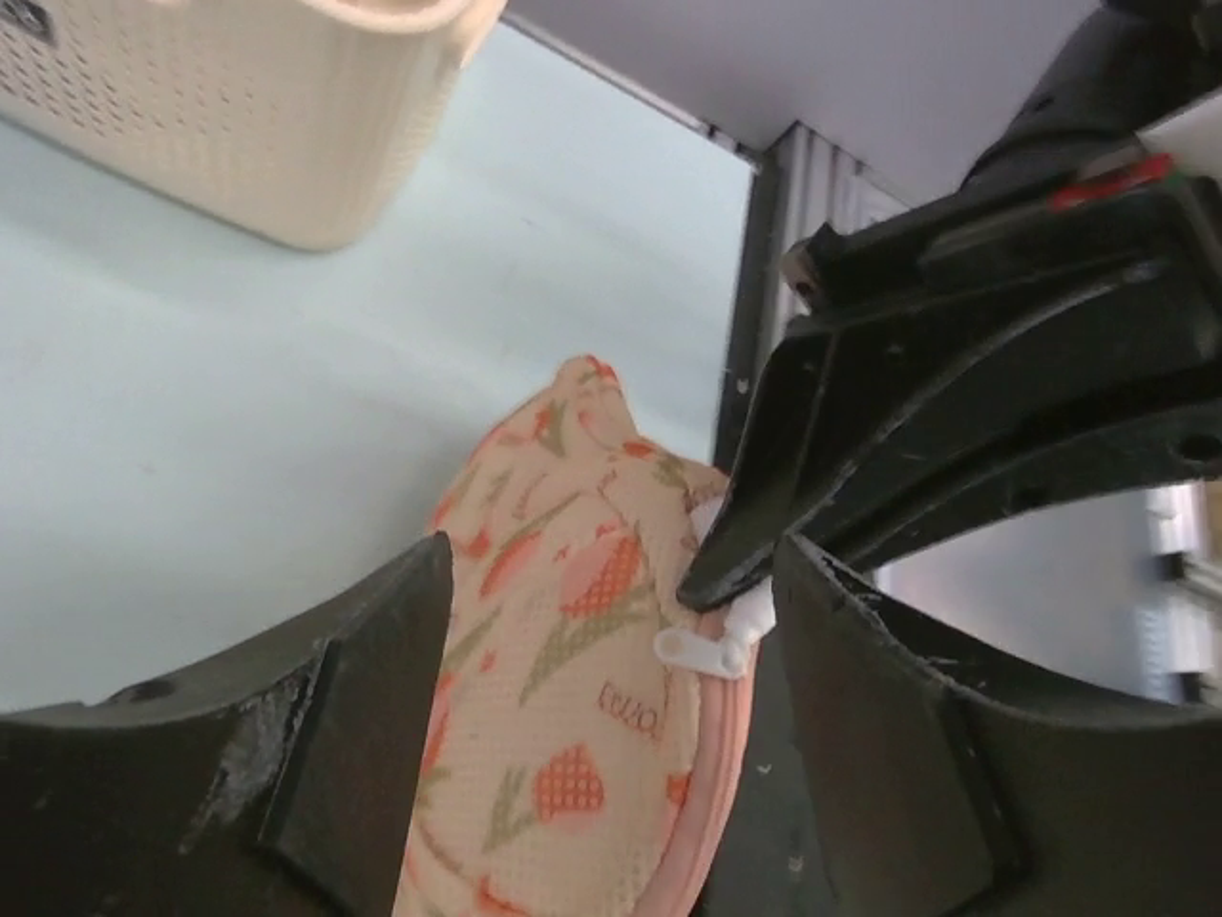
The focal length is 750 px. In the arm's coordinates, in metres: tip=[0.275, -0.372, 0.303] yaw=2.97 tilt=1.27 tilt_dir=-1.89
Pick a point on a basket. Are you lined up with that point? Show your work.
Basket: at (281, 115)
Going straight down, the gripper lands at: (466, 625)
Offset right in the image ≈ -0.085 m
Offset up in the image ≈ 0.231 m
Image right, in the arm's axes = (cos(yaw), sin(yaw)) = (cos(2.97), sin(2.97)) = (-0.985, 0.171)
Image up, in the arm's axes = (-sin(yaw), cos(yaw)) = (-0.171, -0.985)
Move = offset right × image right + offset up × image up = -0.085 × (-0.985, 0.171) + 0.231 × (-0.171, -0.985) = (0.044, -0.242) m
New position = tip + move = (0.275, -0.372) + (0.044, -0.242) = (0.319, -0.614) m
Length of the move = √(0.044² + (-0.242)²) = 0.246 m
Lined up (within 0.02 m)? 0.246 ≥ 0.02, so no
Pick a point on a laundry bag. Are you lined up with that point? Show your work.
Laundry bag: at (583, 755)
Going straight down, the gripper lands at: (466, 625)
Offset right in the image ≈ 0.018 m
Offset up in the image ≈ -0.039 m
Image right, in the arm's axes = (cos(yaw), sin(yaw)) = (cos(2.97), sin(2.97)) = (-0.985, 0.171)
Image up, in the arm's axes = (-sin(yaw), cos(yaw)) = (-0.171, -0.985)
Move = offset right × image right + offset up × image up = 0.018 × (-0.985, 0.171) + (-0.039) × (-0.171, -0.985) = (-0.011, 0.041) m
New position = tip + move = (0.275, -0.372) + (-0.011, 0.041) = (0.264, -0.331) m
Length of the move = √((-0.011)² + 0.041²) = 0.042 m
Lined up (within 0.02 m)? 0.042 ≥ 0.02, so no
